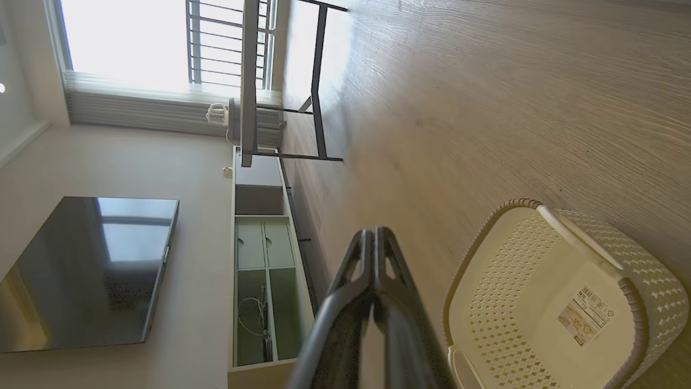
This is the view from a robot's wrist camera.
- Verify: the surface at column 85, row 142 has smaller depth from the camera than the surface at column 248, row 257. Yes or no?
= no
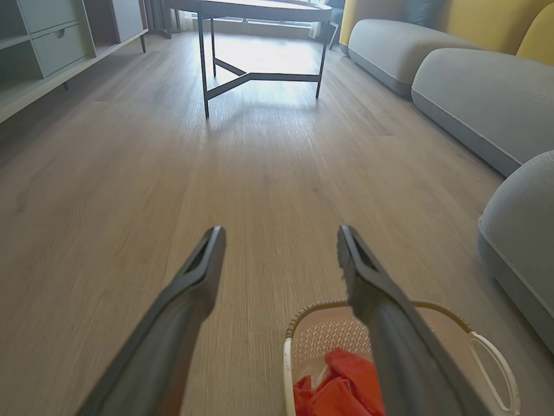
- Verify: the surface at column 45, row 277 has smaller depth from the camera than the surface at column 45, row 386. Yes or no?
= no
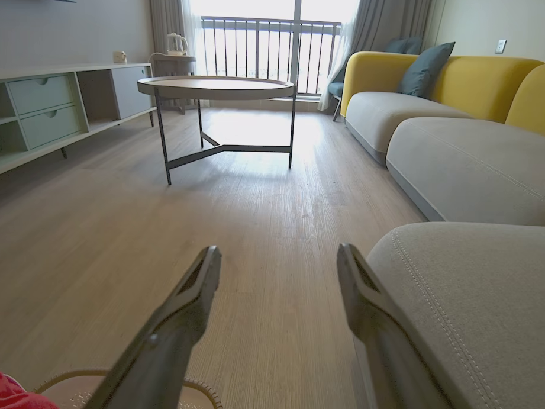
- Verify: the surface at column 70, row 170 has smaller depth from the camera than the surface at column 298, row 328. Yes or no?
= no
